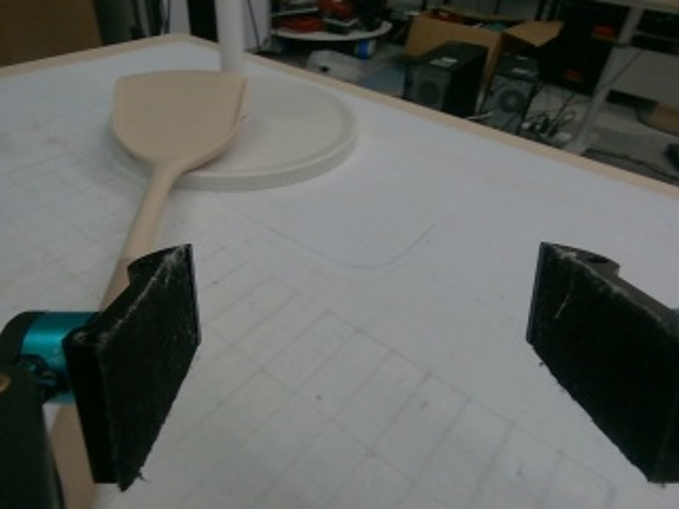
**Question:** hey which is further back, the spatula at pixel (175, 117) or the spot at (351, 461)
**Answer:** spatula at pixel (175, 117)

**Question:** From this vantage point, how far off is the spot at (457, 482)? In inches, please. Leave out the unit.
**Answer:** 6.8

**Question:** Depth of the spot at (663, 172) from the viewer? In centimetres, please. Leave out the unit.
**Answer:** 183.1

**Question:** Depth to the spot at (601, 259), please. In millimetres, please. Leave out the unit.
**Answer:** 89

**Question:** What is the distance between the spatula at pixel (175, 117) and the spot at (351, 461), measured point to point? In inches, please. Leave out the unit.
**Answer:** 10.4

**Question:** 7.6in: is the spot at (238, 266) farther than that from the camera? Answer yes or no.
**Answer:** yes

